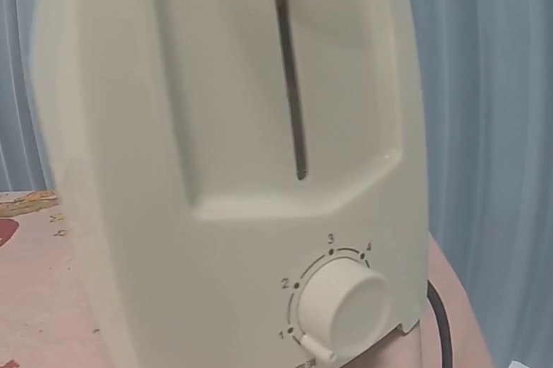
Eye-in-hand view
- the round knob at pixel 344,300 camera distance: 10.4 centimeters.
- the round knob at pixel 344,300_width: 3.3 centimeters.
